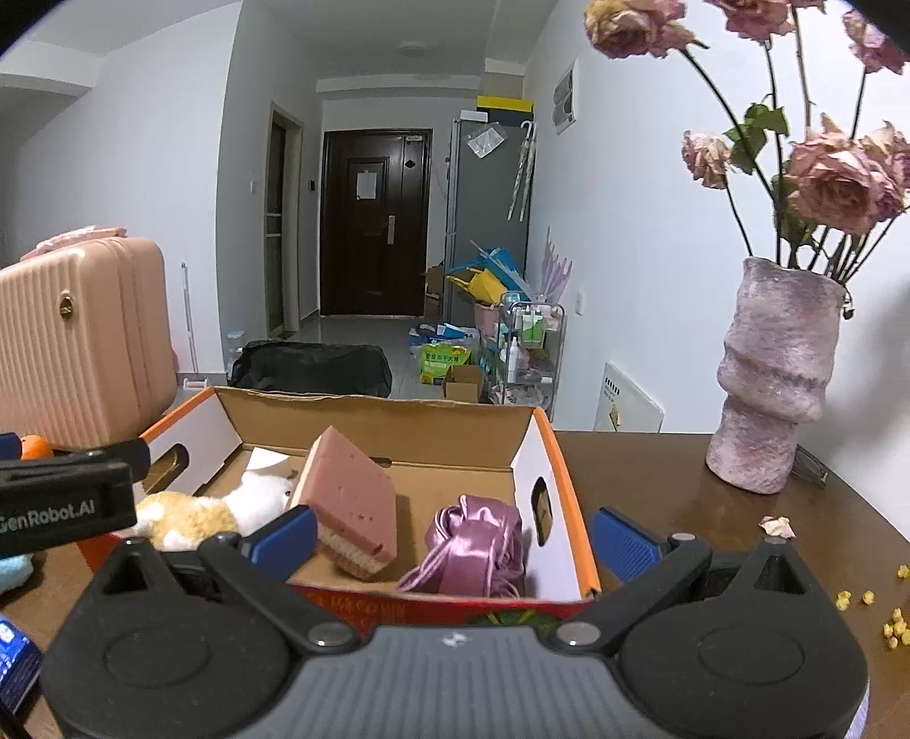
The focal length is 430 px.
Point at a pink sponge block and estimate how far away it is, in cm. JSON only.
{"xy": [353, 501], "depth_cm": 26.1}
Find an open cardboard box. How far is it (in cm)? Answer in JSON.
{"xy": [375, 424], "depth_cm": 38.5}
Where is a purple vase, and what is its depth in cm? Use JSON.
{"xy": [773, 374], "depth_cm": 32.0}
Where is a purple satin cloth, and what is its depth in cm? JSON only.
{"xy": [471, 546], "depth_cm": 20.2}
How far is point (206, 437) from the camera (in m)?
0.350
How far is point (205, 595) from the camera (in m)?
0.074
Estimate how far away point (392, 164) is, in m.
3.932
